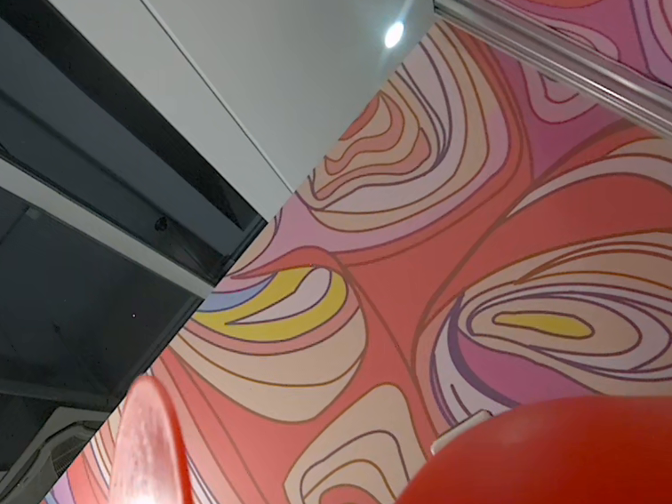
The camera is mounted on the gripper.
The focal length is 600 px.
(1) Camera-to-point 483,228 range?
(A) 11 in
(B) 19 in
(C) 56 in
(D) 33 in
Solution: D
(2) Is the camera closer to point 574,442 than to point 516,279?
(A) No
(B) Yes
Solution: B
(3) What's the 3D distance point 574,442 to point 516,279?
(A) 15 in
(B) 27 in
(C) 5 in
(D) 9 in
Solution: B
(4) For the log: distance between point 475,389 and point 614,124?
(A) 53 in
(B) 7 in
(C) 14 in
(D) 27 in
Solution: C
